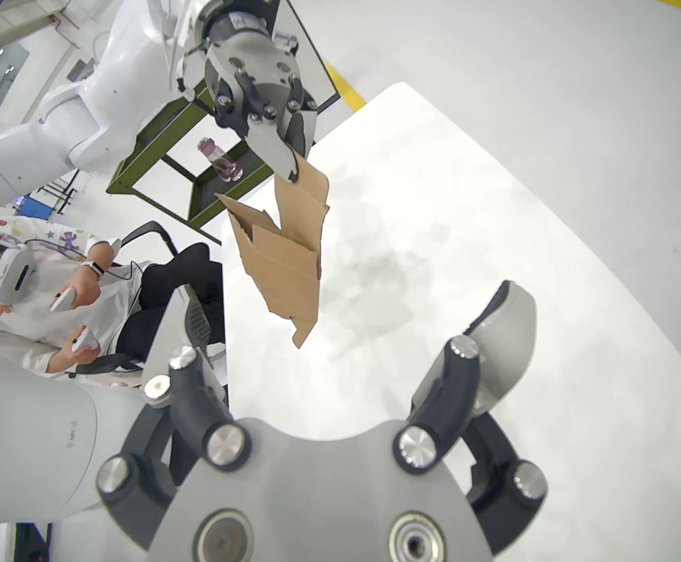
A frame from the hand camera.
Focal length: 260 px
point-to-point distance the carton seen at <289, 256>–the wide white table seen at <453, 213>: 10.8 inches
camera-to-carton seen at <289, 256> distance: 9.6 inches
camera depth of the wide white table seen at <453, 213>: 14.9 inches
